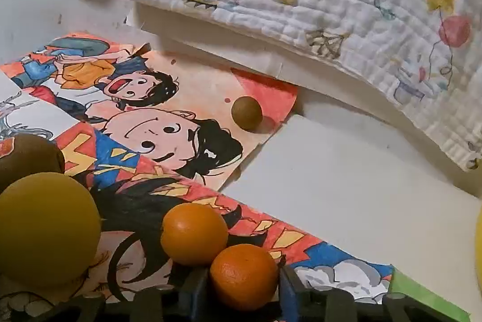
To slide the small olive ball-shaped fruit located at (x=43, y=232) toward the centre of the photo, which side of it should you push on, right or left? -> Left.
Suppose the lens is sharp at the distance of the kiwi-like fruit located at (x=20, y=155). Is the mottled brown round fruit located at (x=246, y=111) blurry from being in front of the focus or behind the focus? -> Behind the focus.
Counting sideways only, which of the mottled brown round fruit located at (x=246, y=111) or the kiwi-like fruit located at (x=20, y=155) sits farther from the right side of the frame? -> The kiwi-like fruit.
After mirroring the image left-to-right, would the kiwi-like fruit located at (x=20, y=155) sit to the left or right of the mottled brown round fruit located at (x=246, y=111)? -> Right.
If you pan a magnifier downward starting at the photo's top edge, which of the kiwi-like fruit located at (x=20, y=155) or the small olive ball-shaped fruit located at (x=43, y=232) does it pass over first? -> The kiwi-like fruit.
